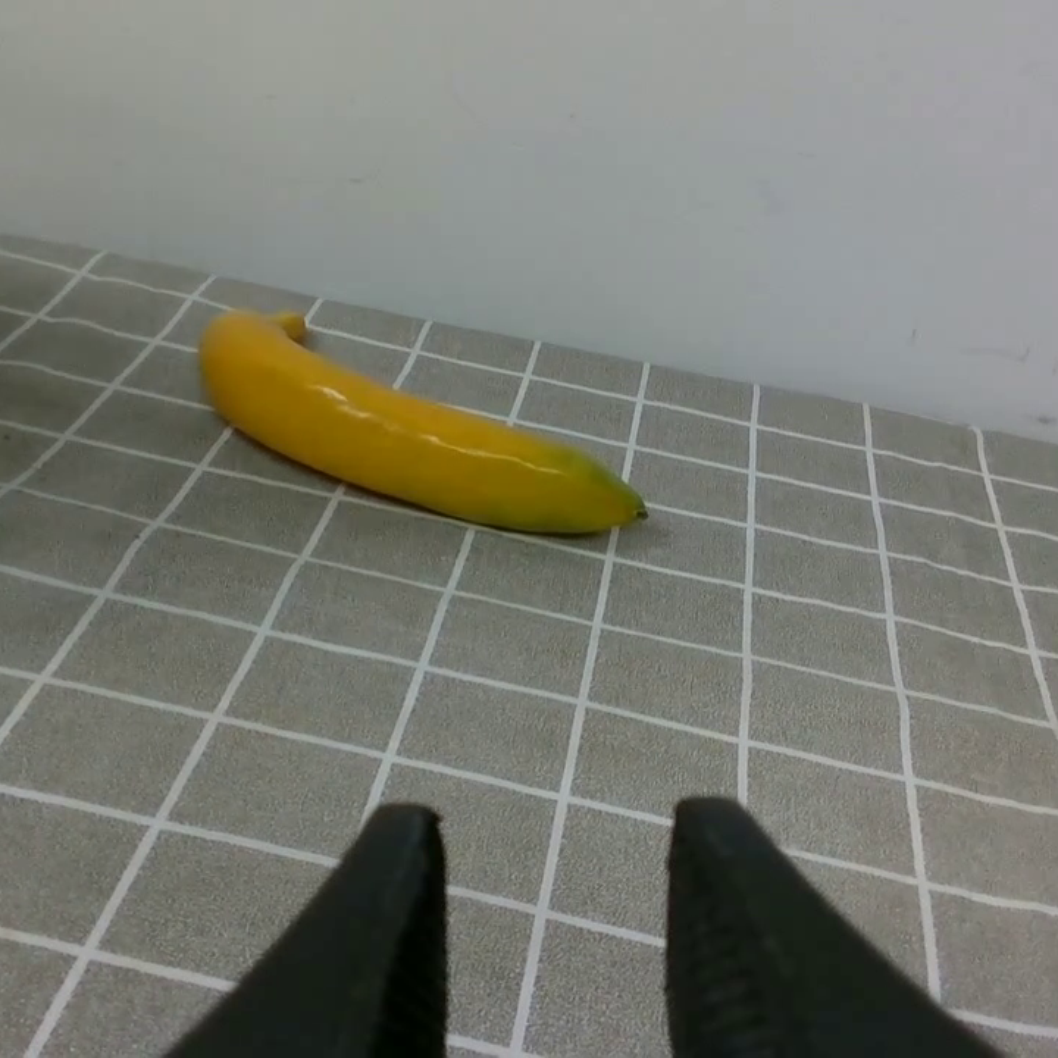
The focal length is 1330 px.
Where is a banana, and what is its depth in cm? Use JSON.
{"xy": [412, 450], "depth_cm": 46.1}
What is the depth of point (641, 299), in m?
0.593
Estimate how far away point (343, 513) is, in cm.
46.8
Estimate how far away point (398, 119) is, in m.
0.564
